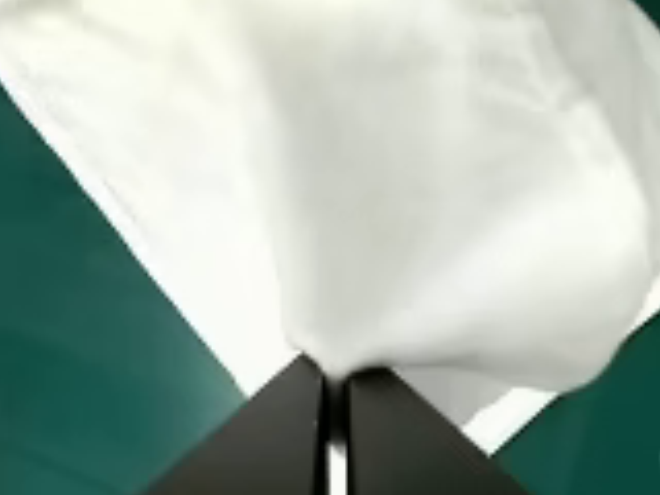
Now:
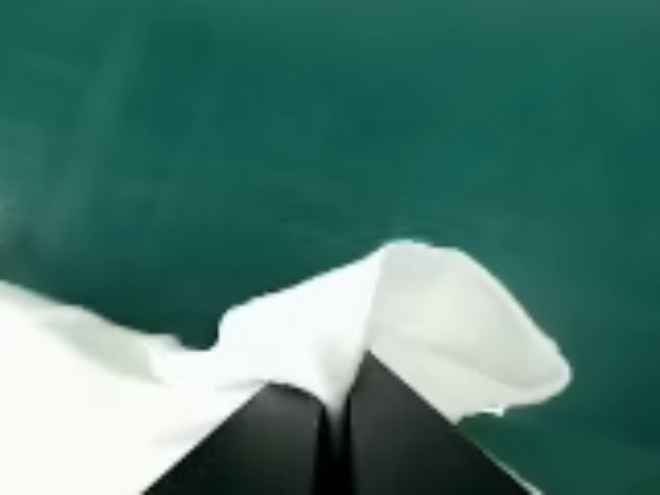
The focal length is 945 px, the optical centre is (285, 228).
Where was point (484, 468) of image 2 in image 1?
on the gripper
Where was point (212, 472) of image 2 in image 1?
on the gripper
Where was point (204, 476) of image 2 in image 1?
on the gripper
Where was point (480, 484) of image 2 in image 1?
on the gripper
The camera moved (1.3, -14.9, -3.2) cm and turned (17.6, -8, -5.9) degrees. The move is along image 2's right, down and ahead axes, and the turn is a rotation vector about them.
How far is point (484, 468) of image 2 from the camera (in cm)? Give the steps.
In image 1: it moves with the camera, so can't triangulate
Depth by eye ≈ 11.8 cm
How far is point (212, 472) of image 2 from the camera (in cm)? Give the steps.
In image 1: it moves with the camera, so can't triangulate
Depth by eye ≈ 11.6 cm
